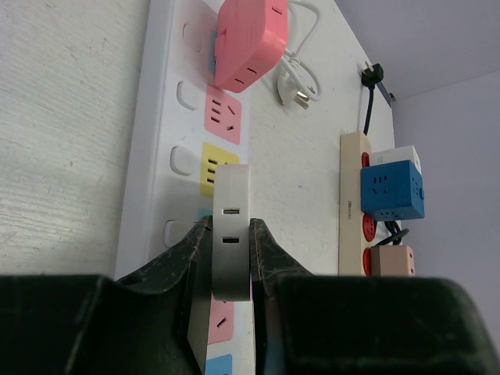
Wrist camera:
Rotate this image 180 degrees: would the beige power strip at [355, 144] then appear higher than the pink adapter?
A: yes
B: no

A

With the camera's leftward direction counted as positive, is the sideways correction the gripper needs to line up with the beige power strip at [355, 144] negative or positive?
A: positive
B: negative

B

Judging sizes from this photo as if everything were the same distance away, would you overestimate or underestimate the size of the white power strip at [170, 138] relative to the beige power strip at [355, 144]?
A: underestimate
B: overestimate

B

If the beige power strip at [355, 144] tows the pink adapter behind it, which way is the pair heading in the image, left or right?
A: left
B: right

B

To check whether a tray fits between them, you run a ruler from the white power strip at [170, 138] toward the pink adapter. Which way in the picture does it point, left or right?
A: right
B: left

A

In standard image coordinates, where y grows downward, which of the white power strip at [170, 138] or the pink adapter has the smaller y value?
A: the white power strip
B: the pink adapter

B

